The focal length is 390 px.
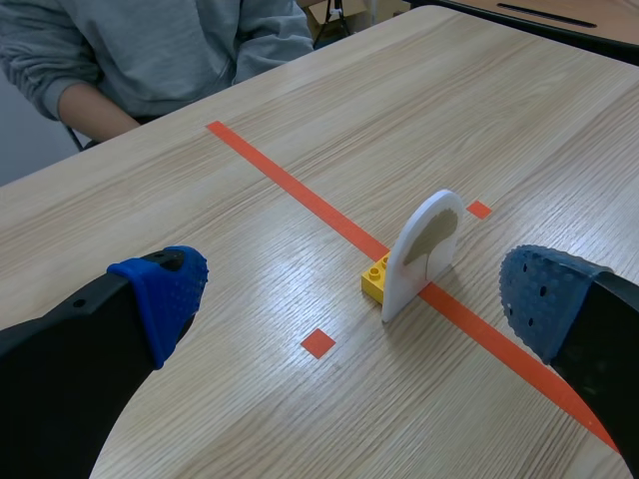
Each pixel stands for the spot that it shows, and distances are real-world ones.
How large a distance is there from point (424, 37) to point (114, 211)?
1.823ft

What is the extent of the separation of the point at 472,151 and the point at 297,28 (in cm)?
55.0

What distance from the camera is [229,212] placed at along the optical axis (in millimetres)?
406

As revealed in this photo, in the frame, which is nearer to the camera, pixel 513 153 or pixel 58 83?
pixel 513 153

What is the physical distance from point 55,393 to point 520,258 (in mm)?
106

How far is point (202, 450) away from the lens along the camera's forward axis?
26.2 centimetres

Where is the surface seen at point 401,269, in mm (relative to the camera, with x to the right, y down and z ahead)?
(57, 16, 287)

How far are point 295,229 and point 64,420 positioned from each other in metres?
0.324

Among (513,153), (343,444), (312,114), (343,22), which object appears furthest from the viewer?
(343,22)

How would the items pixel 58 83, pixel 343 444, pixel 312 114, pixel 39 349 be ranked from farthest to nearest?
pixel 58 83 → pixel 312 114 → pixel 343 444 → pixel 39 349

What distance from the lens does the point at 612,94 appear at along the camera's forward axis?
0.528 meters

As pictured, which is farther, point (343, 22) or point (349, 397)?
point (343, 22)

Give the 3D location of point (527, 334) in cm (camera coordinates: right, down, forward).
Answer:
(5.3, 2.3, 10.2)

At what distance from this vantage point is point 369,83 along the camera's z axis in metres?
0.562

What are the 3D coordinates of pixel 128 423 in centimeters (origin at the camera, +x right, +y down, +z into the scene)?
(-13.7, 12.4, 27.5)

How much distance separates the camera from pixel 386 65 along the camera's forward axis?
1.953 feet

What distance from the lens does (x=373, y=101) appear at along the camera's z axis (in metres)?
0.533

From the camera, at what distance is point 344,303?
1.087ft

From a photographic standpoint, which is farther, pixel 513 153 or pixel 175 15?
pixel 175 15

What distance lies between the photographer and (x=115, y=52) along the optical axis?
0.624 metres

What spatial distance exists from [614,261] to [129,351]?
1.328 feet

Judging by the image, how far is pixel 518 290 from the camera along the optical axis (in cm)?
10.5

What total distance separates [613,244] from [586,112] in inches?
9.20
